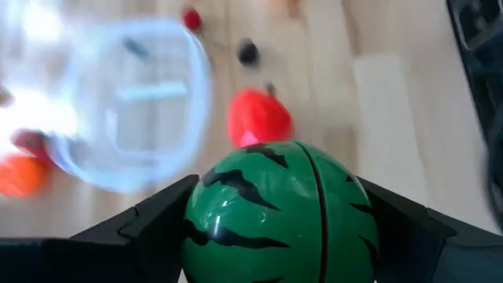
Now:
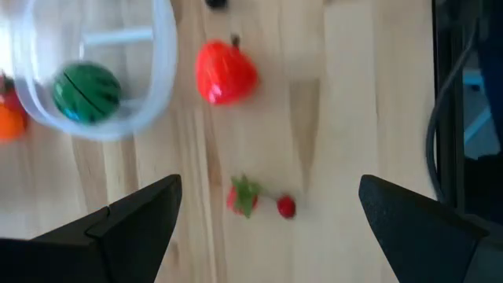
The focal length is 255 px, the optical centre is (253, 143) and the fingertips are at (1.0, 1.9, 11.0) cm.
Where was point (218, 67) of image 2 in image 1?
[252, 113]
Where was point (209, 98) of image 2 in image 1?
[240, 144]
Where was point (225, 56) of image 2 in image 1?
[261, 103]
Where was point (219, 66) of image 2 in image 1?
[254, 112]
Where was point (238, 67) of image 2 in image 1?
[273, 113]
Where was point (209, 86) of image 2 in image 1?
[242, 132]
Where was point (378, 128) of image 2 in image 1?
[426, 176]
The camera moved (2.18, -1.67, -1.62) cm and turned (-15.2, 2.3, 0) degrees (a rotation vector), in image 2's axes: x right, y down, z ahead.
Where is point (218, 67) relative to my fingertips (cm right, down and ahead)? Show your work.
Same point in image 1: (252, 113)
Lens distortion: small
With the camera's turn undone = (252, 113) rotated by (15.2, -2.3, 0) degrees = (241, 40)
Shift in y = 40 − 67 = -27 px
Pixels from centre = 40 − 143 = -103 px
Depth = (focal length × move down − pixels from centre × move ahead) / shift = (255 × (-1.67) − (-103) × (-1.62)) / (-27) = (-425.85 − 166.86) / (-27) = -592.71 / (-27) = 22.0 cm
Right of the camera = (x − centre x) × depth / focal length = (218 − 253) × 22.0 / 255 = -3.0 cm
Down from the camera = (y − centre y) × depth / focal length = (67 − 143) × 22.0 / 255 = -6.6 cm
From the fingertips = (right, down, depth) − fingertips = (-3.0, -6.6, 22.0) − (1.0, 1.9, 11.0) = (-4.0, -8.5, 11.0) cm
Would closing now pinch that exact spot? no
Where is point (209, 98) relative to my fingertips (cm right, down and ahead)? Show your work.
Same point in image 1: (240, 144)
Lens distortion: small
With the camera's turn undone = (240, 144) rotated by (15.2, -2.3, 0) degrees = (229, 75)
Shift in y = 75 − 98 = -23 px
Pixels from centre = 75 − 143 = -68 px
Depth = (focal length × move down − pixels from centre × move ahead) / shift = (255 × (-1.67) − (-68) × (-1.62)) / (-23) = (-425.85 − 110.16) / (-23) = -536.01 / (-23) = 23.3 cm
Right of the camera = (x − centre x) × depth / focal length = (209 − 253) × 23.3 / 255 = -4.0 cm
Down from the camera = (y − centre y) × depth / focal length = (98 − 143) × 23.3 / 255 = -4.1 cm
From the fingertips = (right, down, depth) − fingertips = (-4.0, -4.1, 23.3) − (1.0, 1.9, 11.0) = (-5.0, -6.0, 12.3) cm
Would closing now pinch that exact spot? no
